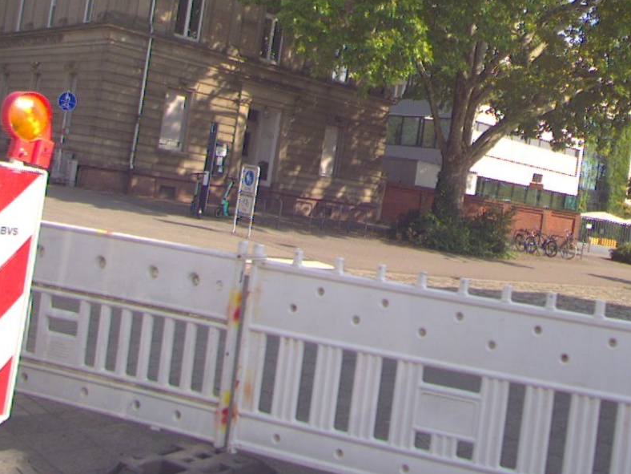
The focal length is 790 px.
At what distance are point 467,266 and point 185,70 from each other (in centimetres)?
1252

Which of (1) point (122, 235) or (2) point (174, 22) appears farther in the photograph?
(2) point (174, 22)

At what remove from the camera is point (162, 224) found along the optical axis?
819 inches

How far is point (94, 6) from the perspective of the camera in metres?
28.4

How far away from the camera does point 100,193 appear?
27.2 m

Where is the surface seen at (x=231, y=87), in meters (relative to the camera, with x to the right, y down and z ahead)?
(-3.08, -5.35, 29.66)

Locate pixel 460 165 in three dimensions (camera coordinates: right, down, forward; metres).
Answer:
(5.41, -2.57, 28.97)

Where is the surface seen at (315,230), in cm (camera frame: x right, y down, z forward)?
(3, -24, 2689)

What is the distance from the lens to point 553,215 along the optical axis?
40.9m

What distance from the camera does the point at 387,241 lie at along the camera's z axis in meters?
27.2

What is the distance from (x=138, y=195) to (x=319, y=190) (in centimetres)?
793

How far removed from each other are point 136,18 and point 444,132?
11.5 metres

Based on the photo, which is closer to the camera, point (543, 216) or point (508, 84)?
point (508, 84)

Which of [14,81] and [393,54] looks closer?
[393,54]

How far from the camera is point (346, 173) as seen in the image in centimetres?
3370

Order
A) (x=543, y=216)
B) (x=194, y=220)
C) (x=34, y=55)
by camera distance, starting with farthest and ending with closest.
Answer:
(x=543, y=216) > (x=34, y=55) > (x=194, y=220)

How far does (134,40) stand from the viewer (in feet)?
89.3

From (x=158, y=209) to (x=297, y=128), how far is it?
8.53 m

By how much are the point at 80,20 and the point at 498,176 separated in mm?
39942

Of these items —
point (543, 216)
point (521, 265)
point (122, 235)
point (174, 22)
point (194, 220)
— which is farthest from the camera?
point (543, 216)

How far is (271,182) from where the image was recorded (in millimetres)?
31550

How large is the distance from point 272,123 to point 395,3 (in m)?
13.1

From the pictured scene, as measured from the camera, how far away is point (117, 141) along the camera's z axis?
89.6ft
